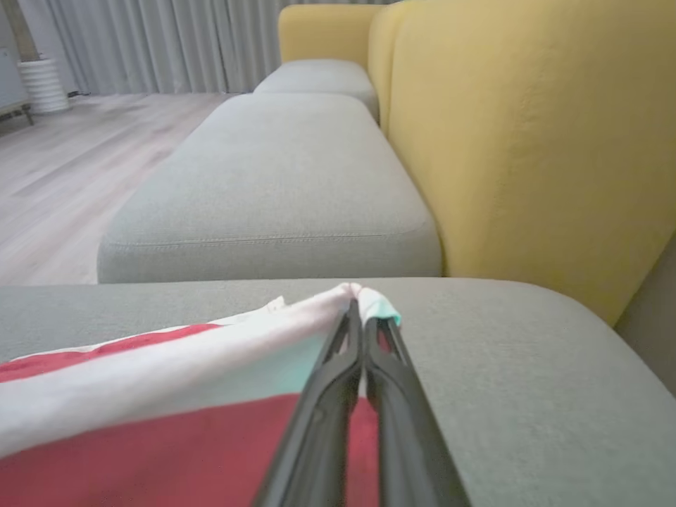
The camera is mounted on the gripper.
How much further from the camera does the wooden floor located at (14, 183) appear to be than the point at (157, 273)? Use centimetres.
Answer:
Around 110.4cm, I think.
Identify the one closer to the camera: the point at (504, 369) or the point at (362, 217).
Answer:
The point at (504, 369) is closest.
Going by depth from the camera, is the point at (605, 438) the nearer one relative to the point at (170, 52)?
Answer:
yes
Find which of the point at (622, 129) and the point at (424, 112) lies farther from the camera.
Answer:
I'd go with the point at (424, 112).
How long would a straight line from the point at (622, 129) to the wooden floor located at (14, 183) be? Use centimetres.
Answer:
They're about 221.7cm apart.
